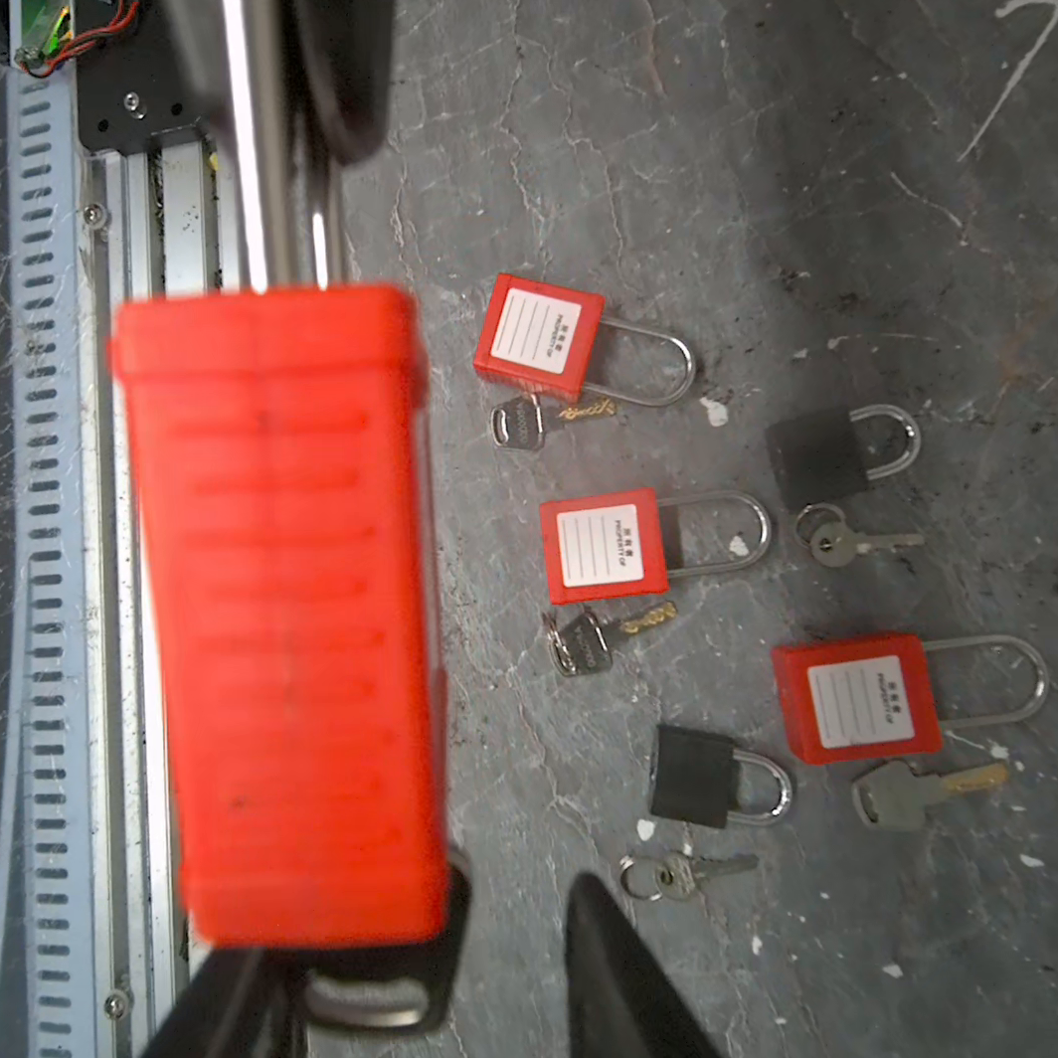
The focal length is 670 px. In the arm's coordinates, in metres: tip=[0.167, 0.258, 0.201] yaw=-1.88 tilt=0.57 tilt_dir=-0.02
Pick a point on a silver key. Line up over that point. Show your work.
Silver key: pixel (674, 873)
Where the gripper would land: (509, 684)
Error right in the picture ≈ 0.065 m
Error up in the picture ≈ -0.066 m
Picture right, in the arm's axes = (cos(yaw), sin(yaw)) = (cos(-1.88), sin(-1.88)) = (-0.304, -0.953)
Picture up, in the arm's axes = (-sin(yaw), cos(yaw)) = (0.953, -0.304)
Move = error right × picture right + error up × picture up = 0.065 × (-0.304, -0.953) + (-0.066) × (0.953, -0.304) = (-0.083, -0.042) m
Goal = tip + move = (0.167, 0.258) + (-0.083, -0.042) = (0.084, 0.216) m
Length of the move = √((-0.083)² + (-0.042)²) = 0.093 m
Already lined up (within 0.02 m)? 0.093 ≥ 0.02, so no
